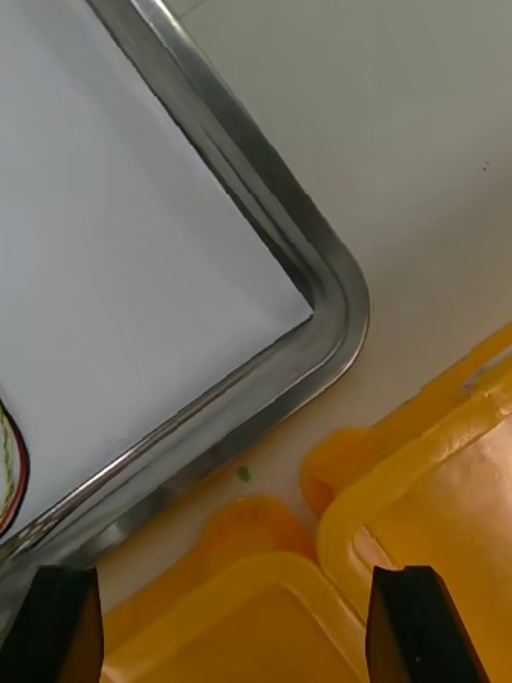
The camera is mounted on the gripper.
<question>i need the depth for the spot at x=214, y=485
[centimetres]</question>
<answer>That's 30.4 centimetres.</answer>
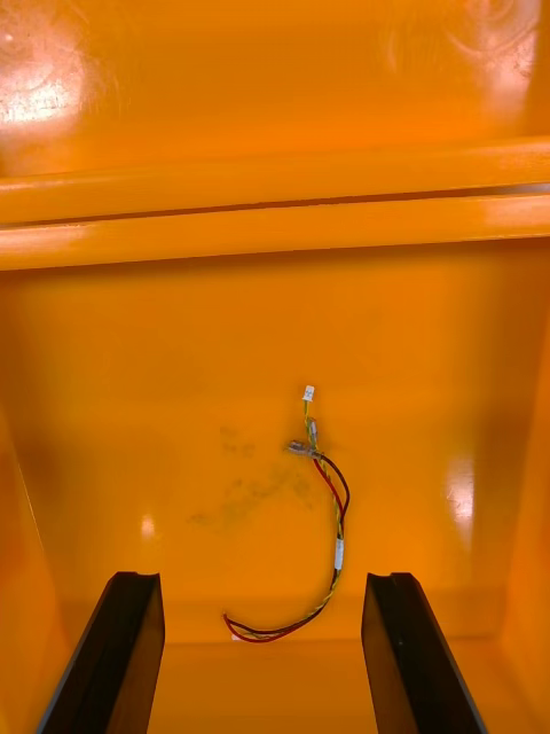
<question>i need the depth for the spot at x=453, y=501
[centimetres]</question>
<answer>That's 27.3 centimetres.</answer>
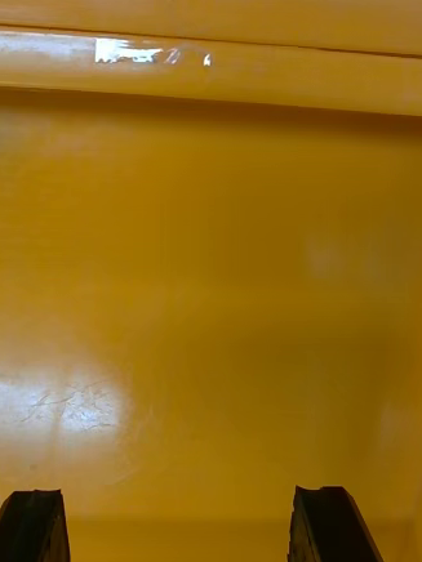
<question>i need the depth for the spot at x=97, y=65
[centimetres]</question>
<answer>That's 13.3 centimetres.</answer>
